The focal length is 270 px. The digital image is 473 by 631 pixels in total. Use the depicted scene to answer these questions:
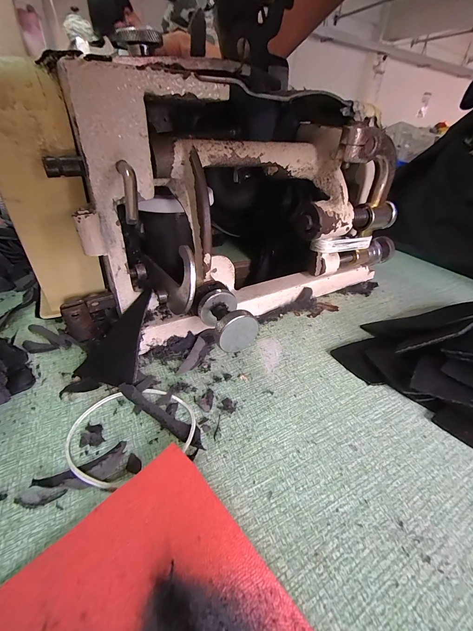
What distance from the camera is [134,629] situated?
8.0 cm

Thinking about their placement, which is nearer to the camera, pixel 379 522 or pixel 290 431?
pixel 379 522

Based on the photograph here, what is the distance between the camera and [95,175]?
0.135 metres

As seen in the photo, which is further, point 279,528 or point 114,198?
point 114,198

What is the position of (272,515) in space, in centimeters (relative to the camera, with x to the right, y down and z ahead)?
(1.4, 7.8, 10.8)

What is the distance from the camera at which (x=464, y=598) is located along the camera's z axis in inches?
3.54

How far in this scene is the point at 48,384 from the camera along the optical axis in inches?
6.17

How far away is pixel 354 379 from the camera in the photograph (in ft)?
0.555

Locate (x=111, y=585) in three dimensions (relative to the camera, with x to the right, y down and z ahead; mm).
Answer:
(-39, 85, 87)

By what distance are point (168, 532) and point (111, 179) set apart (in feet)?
0.512

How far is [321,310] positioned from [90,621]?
21.2 cm

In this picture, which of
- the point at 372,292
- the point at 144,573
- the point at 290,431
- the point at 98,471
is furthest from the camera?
the point at 372,292

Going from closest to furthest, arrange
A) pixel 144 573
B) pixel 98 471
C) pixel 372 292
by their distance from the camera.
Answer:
pixel 144 573 < pixel 98 471 < pixel 372 292

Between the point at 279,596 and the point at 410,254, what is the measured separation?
0.362 m

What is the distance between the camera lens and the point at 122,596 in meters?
0.085

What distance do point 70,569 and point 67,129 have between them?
0.595 ft

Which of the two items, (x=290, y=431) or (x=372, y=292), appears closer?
(x=290, y=431)

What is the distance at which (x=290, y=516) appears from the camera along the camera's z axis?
0.353 ft

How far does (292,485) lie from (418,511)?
0.164 ft

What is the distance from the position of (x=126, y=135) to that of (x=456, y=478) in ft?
0.721

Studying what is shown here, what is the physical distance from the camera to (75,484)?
0.113m

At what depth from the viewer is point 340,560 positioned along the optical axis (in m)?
0.097

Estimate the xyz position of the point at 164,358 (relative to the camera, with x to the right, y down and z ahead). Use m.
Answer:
(-0.047, 0.028, 0.178)
